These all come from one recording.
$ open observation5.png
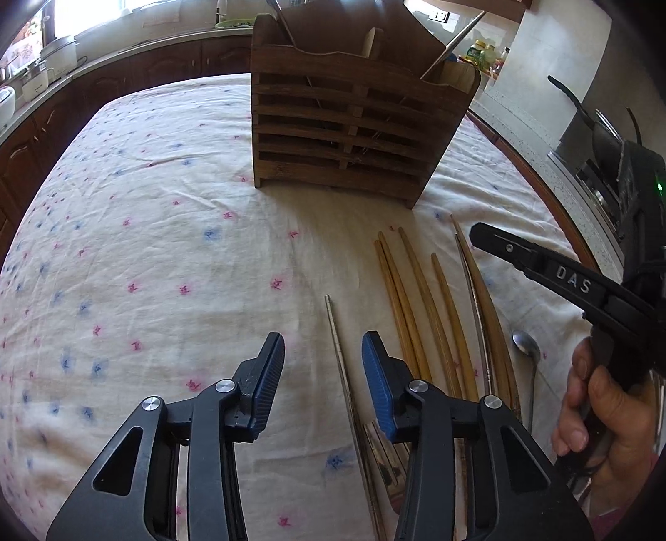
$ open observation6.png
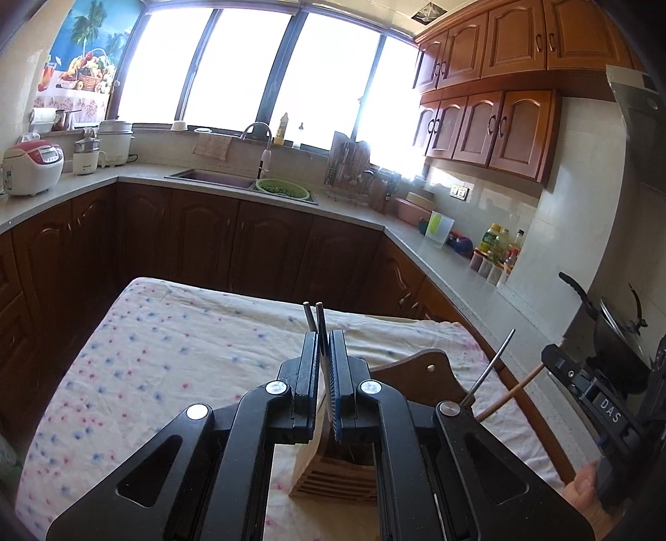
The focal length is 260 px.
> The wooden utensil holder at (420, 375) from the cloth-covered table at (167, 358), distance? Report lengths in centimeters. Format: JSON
{"estimate_cm": 31.9}
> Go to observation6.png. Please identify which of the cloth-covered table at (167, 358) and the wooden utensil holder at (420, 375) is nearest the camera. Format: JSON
{"estimate": "wooden utensil holder"}
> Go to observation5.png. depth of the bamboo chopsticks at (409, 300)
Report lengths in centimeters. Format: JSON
{"estimate_cm": 16.5}
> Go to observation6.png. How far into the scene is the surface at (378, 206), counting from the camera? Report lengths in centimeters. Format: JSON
{"estimate_cm": 160.5}
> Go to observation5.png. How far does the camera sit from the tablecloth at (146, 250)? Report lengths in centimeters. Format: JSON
{"estimate_cm": 15.0}
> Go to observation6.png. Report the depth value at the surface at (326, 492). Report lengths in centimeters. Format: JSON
{"estimate_cm": 17.1}
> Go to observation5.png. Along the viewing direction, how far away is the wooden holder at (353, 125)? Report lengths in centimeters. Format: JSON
{"estimate_cm": 15.3}
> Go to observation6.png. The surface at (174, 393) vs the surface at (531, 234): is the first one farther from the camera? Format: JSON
{"estimate": false}
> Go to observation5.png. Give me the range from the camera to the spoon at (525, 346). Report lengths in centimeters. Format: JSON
{"estimate_cm": 15.5}
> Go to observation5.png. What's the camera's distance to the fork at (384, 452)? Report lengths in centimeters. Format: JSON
{"estimate_cm": 11.1}
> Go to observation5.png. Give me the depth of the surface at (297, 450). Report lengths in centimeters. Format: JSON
{"estimate_cm": 10.7}
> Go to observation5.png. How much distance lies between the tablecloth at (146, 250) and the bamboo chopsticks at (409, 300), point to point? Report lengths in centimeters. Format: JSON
{"estimate_cm": 18.6}
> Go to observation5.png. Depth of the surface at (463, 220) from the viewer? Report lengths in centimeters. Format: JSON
{"estimate_cm": 22.4}
